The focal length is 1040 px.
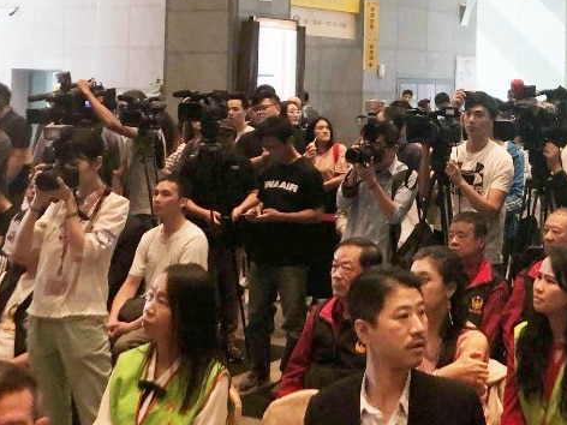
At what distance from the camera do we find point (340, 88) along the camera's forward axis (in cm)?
1268

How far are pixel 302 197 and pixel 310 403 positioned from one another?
334cm

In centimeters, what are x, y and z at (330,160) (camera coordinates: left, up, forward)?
(-32, 36, 709)

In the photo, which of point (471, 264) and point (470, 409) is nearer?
point (470, 409)

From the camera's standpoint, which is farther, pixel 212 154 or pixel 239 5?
pixel 239 5

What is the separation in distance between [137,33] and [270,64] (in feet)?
8.70

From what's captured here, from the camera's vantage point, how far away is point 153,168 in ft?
20.9

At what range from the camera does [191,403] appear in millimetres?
3050

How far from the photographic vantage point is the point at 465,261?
4.23m

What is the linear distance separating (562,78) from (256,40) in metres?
9.33

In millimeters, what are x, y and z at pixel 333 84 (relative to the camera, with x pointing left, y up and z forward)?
(-609, 1563, 12711)

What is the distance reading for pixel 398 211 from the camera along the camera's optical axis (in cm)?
551

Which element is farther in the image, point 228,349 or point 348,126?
point 348,126

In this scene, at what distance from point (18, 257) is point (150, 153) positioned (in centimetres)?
164

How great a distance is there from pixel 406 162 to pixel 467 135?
143 cm

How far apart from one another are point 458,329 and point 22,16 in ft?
33.1

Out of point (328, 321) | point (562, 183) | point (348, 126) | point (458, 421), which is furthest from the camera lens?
point (348, 126)

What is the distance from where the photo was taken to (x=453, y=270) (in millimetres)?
3514

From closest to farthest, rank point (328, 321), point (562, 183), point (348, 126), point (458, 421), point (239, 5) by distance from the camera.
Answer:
point (458, 421), point (328, 321), point (562, 183), point (239, 5), point (348, 126)

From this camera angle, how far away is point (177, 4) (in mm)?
9822

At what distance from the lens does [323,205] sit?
5899 mm

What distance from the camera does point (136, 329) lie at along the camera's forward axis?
4.84 m

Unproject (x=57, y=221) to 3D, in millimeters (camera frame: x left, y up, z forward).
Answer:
(938, -37, 4394)
